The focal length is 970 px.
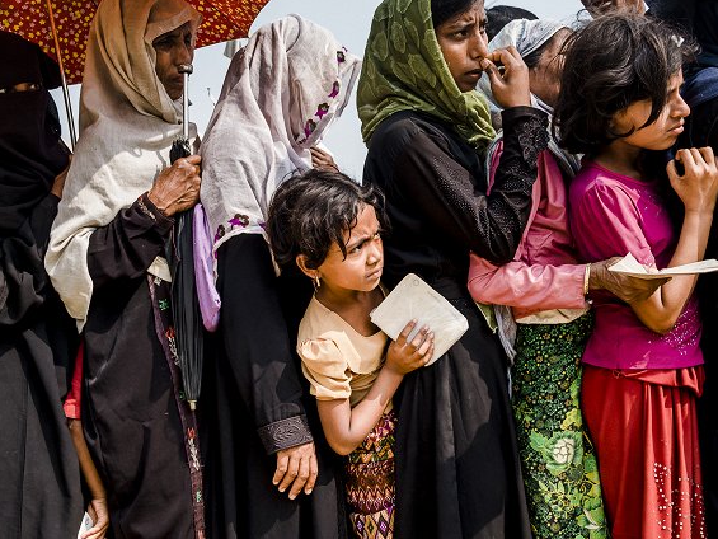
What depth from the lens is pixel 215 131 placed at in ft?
10.4

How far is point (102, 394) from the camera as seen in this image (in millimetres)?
2959

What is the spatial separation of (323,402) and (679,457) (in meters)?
1.08

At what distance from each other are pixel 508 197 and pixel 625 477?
0.91 metres

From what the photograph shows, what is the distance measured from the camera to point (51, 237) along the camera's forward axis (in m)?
3.01

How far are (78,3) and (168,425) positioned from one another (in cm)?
173

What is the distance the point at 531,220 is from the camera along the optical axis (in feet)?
10.2

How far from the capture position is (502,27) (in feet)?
14.3

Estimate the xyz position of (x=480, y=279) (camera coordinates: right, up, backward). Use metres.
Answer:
(0.38, -0.03, -3.02)

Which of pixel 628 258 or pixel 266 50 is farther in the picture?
pixel 266 50

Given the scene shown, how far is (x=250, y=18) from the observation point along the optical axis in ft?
11.8

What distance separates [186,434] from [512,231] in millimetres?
1178

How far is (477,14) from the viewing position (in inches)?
129

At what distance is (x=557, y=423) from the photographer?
300 cm

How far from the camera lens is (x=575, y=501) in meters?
2.96

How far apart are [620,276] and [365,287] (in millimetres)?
755

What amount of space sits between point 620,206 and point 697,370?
0.56 metres

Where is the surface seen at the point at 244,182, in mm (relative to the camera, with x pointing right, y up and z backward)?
(-362, 276, -3062)

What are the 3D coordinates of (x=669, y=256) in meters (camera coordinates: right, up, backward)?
(0.97, 0.04, -3.05)

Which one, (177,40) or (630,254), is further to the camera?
(177,40)
